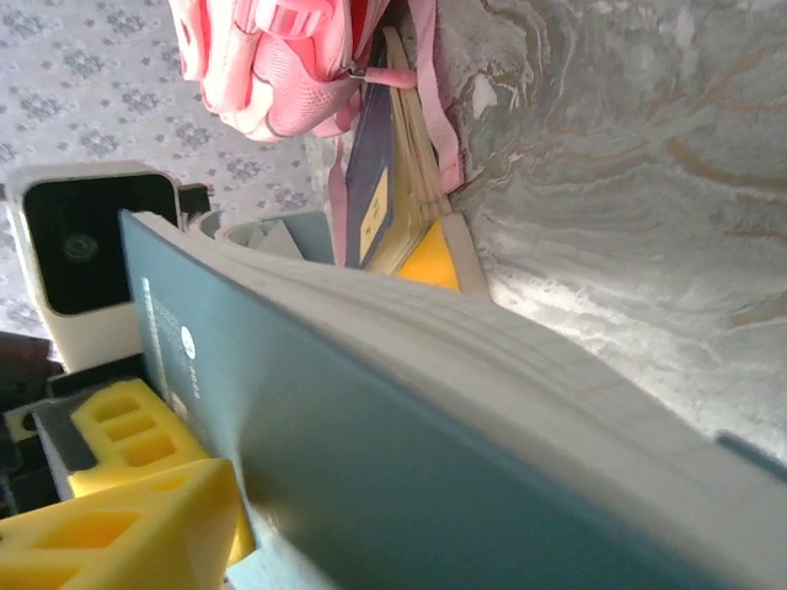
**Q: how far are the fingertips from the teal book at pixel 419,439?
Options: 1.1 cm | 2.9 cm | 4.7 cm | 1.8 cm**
4.7 cm

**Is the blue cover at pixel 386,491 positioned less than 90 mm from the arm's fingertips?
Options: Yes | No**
Yes

